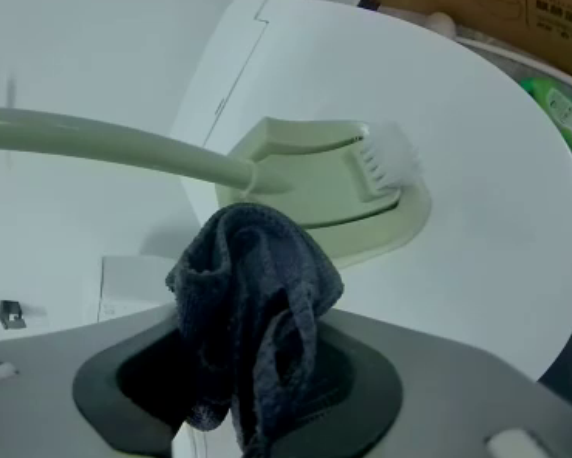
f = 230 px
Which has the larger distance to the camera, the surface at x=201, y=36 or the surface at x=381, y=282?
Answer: the surface at x=201, y=36
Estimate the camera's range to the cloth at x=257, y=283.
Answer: 8.7 centimeters
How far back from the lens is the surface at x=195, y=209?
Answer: 41.8 centimeters
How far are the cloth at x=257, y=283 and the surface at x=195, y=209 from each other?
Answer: 37.1 centimeters
